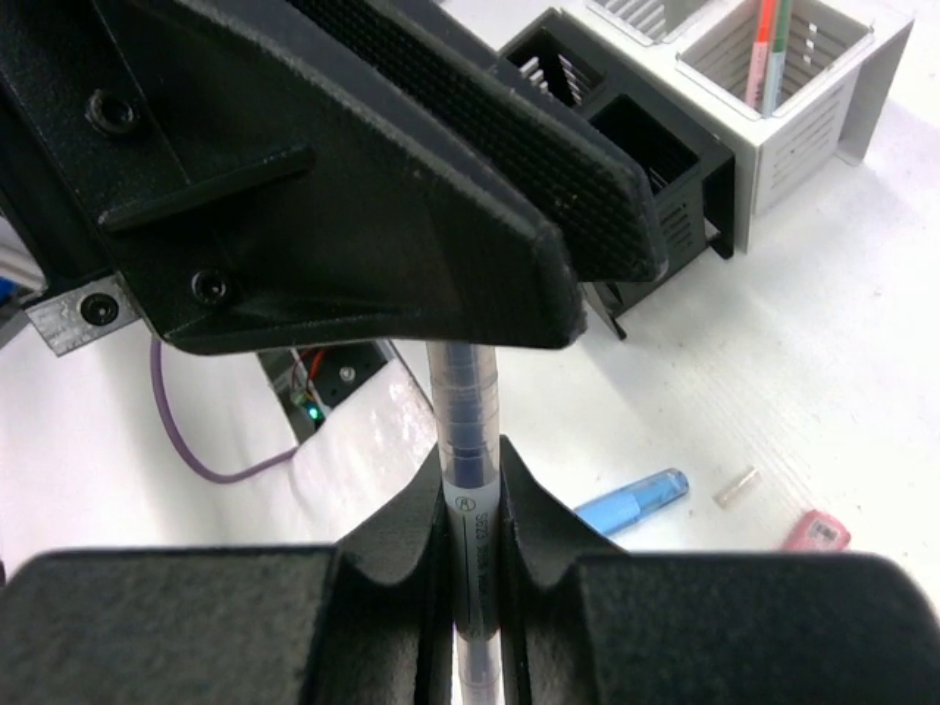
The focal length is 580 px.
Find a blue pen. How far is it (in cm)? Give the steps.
Location: (627, 505)
Edge pixels: (626, 487), (643, 519)
Apparent size = √((643 − 626)² + (519 − 487)²) = 36 px
Actual size ≈ 2.5 cm
Distance from the camera = focal length × actual size / apparent size = 580 × 2.5 / 36 = 40.3 cm
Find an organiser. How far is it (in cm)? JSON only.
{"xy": [846, 44], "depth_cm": 33.8}
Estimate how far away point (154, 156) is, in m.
0.089
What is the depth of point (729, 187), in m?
0.365
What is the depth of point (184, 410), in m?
0.604
